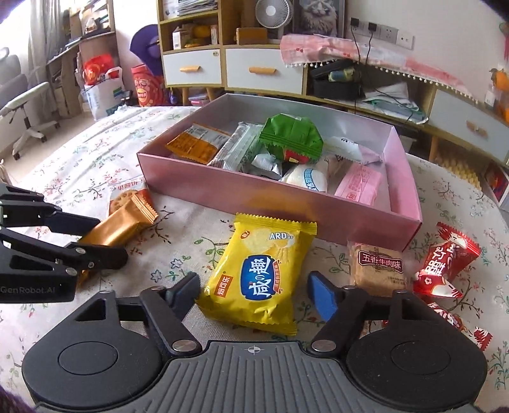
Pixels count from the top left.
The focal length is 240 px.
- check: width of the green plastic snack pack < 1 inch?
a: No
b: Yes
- a
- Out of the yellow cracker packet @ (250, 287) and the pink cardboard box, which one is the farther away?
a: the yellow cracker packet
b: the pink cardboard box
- b
